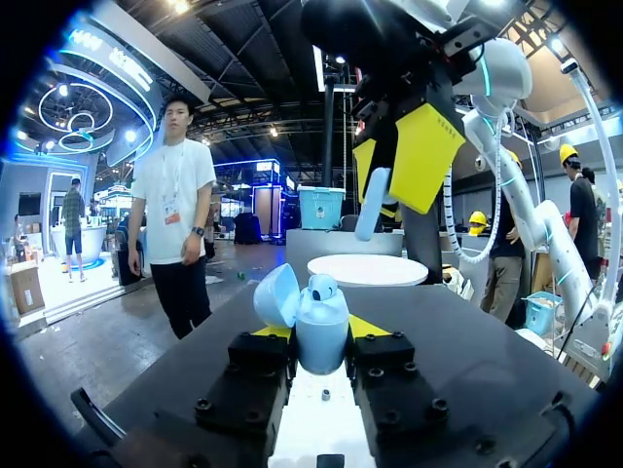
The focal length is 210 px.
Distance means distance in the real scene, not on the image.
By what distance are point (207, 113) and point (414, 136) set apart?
6.228 meters

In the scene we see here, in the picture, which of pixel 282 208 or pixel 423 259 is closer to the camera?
pixel 423 259

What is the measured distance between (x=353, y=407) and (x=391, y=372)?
0.177m

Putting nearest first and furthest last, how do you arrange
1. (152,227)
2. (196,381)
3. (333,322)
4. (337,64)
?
(333,322) → (196,381) → (152,227) → (337,64)

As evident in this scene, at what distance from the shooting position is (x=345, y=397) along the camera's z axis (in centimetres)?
18.9

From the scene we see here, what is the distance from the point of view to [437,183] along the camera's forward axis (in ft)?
0.224

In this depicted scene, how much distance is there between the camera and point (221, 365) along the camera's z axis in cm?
23.6

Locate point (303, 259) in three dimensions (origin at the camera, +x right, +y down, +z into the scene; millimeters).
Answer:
(-122, 145, 1409)

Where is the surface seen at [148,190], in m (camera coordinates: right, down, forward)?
(-0.796, -0.222, 0.678)

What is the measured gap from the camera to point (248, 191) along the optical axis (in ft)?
18.029

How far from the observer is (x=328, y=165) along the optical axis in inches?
112.13

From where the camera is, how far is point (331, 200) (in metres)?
1.500

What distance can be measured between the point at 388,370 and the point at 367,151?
0.101 m

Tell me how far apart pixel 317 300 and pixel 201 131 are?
21.315 ft

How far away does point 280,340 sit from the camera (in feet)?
0.263

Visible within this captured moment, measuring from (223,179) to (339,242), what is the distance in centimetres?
540.8

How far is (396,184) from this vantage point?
7.0 centimetres

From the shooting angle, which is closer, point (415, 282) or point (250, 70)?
point (415, 282)

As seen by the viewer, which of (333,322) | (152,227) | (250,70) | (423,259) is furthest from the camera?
(250,70)

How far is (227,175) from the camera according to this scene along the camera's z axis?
18.082 feet

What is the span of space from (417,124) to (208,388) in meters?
0.316

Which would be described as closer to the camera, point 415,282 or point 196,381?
point 196,381

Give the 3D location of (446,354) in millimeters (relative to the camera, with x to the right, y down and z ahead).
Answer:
(210, 194, 256)
